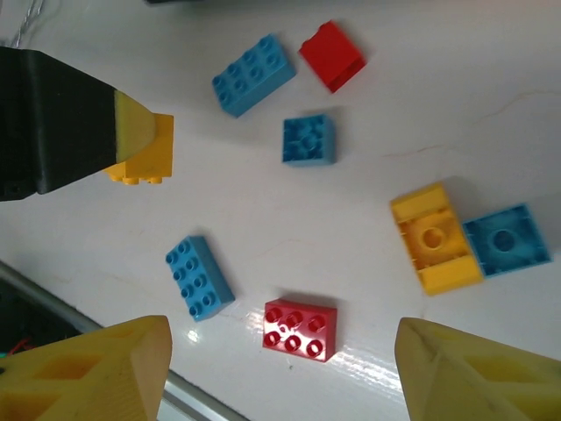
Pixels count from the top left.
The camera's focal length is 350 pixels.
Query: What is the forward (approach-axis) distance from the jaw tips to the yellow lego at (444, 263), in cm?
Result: about 8.7 cm
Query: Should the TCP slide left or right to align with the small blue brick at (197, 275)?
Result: left
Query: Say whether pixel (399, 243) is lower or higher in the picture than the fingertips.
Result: higher
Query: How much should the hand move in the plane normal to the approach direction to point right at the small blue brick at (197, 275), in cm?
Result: 6.8 cm to the left; 9.8 cm down
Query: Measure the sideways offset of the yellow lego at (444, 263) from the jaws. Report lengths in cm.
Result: 8.9 cm to the right
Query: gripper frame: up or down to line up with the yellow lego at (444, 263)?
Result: down
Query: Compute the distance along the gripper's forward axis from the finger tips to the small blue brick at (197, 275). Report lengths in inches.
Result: about 6.0 in
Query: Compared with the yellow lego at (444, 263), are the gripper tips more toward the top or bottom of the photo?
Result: bottom
